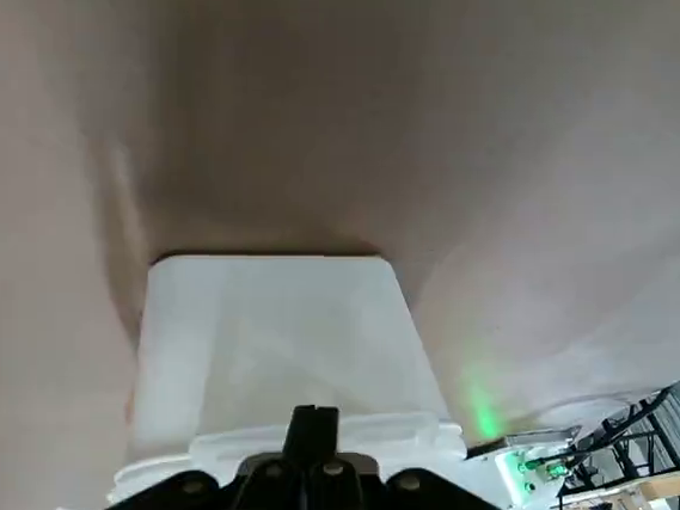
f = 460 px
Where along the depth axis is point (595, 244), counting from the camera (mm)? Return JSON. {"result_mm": 299}
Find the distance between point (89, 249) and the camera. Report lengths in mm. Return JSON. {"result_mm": 219}
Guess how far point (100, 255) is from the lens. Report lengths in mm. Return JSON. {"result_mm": 224}
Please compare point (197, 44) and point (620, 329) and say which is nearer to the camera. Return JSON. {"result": "point (197, 44)"}
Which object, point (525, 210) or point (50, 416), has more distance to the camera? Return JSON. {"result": "point (50, 416)"}
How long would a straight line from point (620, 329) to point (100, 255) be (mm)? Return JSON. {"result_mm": 444}
